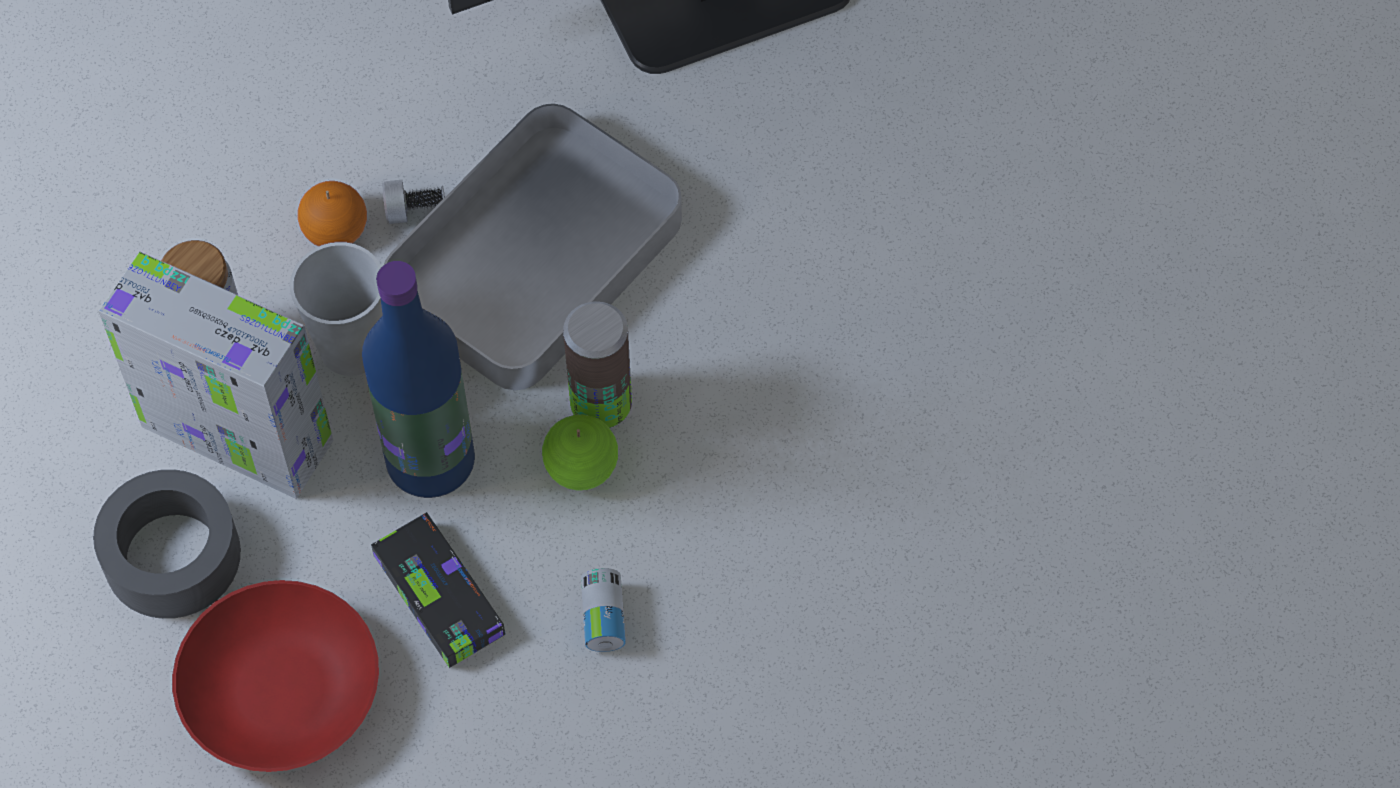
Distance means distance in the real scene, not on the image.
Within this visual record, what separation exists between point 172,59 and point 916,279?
71.2 cm

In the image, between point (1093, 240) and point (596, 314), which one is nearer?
point (596, 314)

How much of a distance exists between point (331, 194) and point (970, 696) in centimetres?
70.3

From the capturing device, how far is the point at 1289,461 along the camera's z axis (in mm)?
2479

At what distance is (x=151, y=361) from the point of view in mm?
2360

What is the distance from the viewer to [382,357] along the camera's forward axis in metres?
2.289

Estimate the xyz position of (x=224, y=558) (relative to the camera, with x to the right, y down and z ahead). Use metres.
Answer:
(-0.388, 0.134, 2.392)

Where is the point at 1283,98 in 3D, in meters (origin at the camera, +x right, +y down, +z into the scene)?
(0.528, -0.268, 2.653)

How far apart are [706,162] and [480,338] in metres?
0.267

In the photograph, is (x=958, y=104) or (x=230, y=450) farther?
(x=958, y=104)

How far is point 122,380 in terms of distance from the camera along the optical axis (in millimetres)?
2522

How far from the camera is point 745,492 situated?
2.468m

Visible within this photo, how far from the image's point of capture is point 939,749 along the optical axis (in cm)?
235.8

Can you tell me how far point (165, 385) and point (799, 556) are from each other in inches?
21.28

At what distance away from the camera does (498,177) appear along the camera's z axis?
8.576 ft

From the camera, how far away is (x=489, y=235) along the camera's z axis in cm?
258.6

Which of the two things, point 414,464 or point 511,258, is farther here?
point 511,258
